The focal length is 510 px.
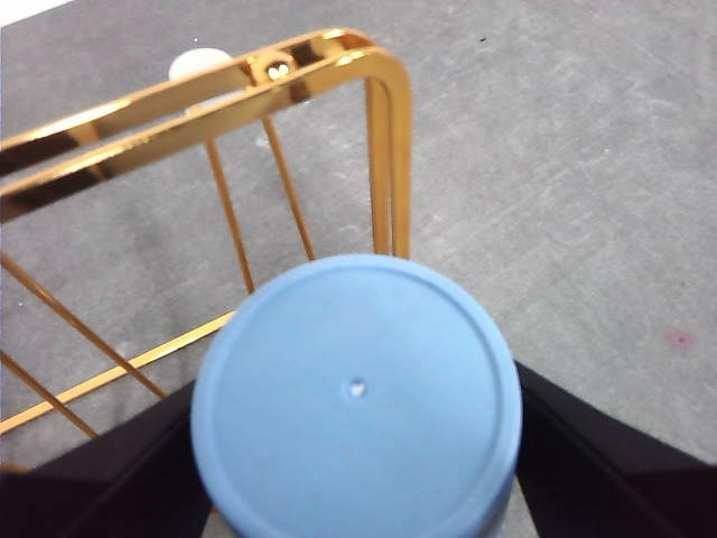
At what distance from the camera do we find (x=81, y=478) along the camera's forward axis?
74 mm

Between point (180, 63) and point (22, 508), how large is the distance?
0.380 feet

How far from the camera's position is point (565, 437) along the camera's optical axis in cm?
9.5

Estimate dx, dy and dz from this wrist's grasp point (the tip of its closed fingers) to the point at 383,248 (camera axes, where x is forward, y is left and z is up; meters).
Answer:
(0.018, -0.005, 0.033)

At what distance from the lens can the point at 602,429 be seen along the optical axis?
0.091 metres

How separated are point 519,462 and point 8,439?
24.1 cm

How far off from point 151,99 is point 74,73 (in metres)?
0.387

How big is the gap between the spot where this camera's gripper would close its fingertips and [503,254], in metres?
0.166

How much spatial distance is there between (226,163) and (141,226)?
0.220 feet

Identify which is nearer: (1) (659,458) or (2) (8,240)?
(1) (659,458)

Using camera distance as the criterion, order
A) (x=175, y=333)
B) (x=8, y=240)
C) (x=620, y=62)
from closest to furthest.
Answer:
(x=175, y=333)
(x=8, y=240)
(x=620, y=62)

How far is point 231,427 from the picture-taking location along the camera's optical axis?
0.086 meters

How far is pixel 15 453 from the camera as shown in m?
0.236

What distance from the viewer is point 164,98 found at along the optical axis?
8.9cm

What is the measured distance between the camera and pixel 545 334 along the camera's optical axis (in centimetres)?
24.9

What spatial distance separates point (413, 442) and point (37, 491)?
2.06 inches

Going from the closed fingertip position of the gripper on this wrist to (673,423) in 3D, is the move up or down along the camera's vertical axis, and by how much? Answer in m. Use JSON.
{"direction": "down", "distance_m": 0.040}

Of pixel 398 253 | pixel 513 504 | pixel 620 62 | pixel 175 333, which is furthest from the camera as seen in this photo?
pixel 620 62

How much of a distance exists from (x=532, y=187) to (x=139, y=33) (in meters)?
0.346

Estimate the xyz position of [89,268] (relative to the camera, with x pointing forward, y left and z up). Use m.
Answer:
(0.291, 0.158, 0.001)

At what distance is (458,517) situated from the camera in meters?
0.076

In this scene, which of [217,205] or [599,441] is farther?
[217,205]

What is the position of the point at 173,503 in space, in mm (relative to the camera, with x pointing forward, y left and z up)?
(96, 36, -44)

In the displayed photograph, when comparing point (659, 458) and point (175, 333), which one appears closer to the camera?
point (659, 458)

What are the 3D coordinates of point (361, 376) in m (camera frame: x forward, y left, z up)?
(0.090, 0.001, -0.019)

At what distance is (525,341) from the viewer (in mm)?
248

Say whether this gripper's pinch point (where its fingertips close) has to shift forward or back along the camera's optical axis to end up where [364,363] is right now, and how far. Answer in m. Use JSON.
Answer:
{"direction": "back", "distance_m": 0.041}
